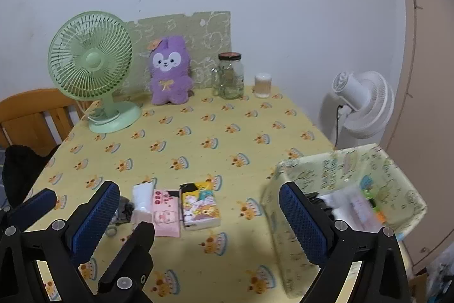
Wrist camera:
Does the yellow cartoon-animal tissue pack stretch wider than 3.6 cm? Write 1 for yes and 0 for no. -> 1
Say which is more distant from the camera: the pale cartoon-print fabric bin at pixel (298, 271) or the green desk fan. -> The green desk fan.
